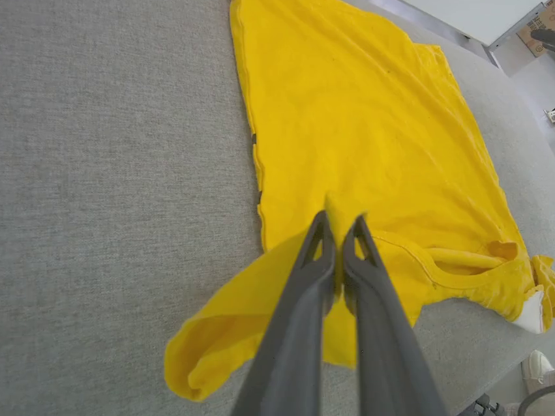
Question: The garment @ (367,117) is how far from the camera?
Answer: 27.5 cm.

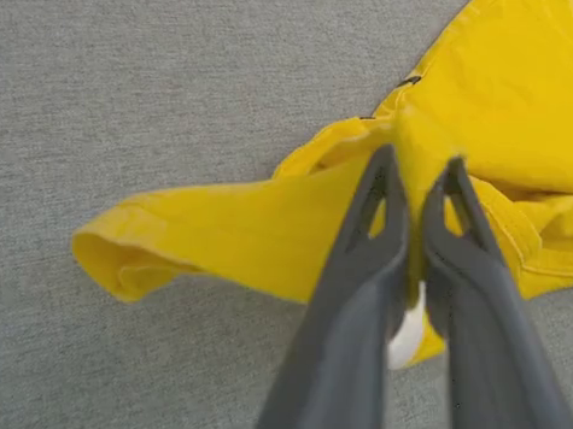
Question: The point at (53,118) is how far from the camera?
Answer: 21.4 cm.

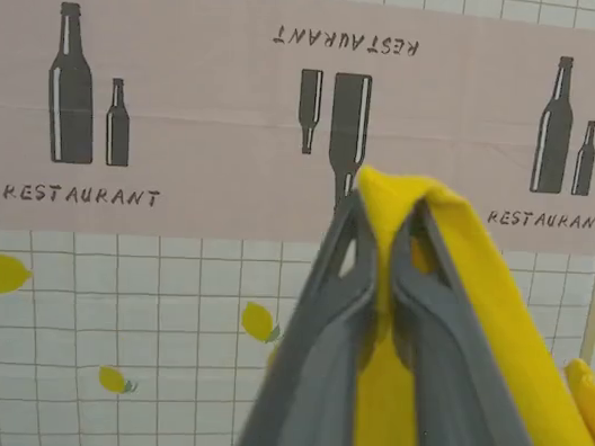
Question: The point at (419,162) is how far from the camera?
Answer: 67.9 cm.

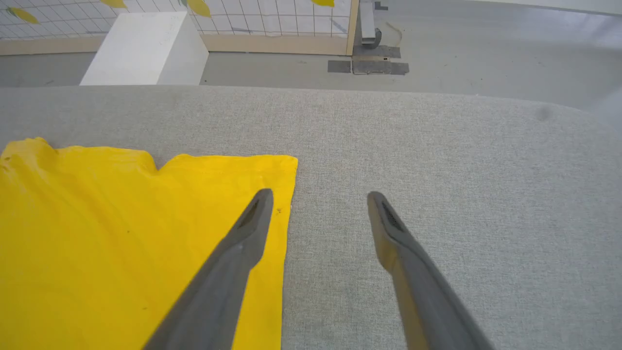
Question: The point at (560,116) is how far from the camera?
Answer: 26.4 cm.

